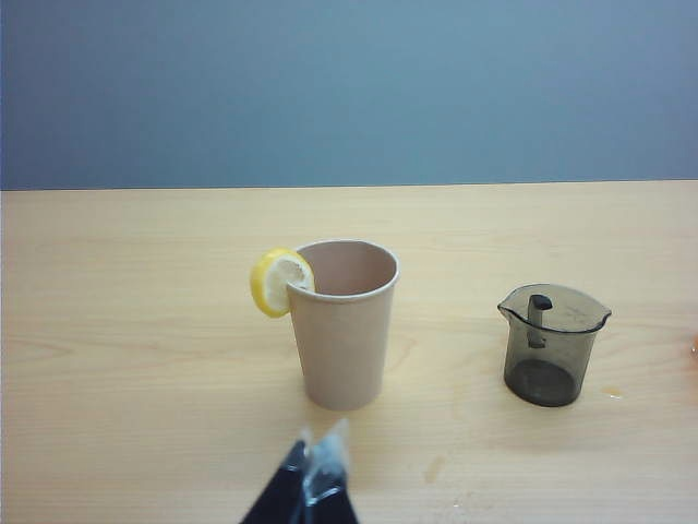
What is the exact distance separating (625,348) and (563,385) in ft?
0.315

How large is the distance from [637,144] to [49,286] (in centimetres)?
73.9

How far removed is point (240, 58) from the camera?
633 mm

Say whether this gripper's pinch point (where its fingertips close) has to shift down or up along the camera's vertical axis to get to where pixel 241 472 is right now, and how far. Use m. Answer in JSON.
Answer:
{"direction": "down", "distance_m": 0.080}

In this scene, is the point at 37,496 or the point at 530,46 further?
the point at 530,46

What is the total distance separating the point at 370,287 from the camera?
1.099 ft

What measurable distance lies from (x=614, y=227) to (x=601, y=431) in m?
0.338

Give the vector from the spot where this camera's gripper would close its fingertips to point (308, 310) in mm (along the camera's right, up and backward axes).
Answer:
(-19, 11, -186)

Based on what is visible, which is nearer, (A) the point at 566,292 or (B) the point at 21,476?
(B) the point at 21,476

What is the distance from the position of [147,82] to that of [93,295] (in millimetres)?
326

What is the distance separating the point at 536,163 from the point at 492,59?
0.519ft

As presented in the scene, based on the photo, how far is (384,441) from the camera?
301 millimetres

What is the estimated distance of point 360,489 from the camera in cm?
27.2

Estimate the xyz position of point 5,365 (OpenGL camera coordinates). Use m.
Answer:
(-0.261, -0.075, -0.368)

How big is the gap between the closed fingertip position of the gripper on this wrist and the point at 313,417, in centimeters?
23.3

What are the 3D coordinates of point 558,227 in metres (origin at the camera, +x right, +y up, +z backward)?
(0.234, 0.042, -0.580)

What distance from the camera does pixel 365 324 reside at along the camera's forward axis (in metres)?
0.286

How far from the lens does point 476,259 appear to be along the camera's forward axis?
20.13 inches

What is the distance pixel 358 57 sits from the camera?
24.96 inches

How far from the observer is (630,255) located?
0.512 meters

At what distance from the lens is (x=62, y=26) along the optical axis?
24.14 inches

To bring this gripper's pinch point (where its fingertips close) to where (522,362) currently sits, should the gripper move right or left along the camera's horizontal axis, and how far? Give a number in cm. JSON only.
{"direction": "right", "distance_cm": 11.6}

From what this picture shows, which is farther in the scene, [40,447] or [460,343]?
[460,343]

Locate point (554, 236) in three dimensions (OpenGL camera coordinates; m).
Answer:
(0.221, 0.030, -0.558)

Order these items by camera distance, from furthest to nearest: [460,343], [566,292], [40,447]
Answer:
[460,343], [566,292], [40,447]

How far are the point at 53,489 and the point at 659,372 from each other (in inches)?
15.43

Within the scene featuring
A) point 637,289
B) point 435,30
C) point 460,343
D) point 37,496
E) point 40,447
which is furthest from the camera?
point 435,30
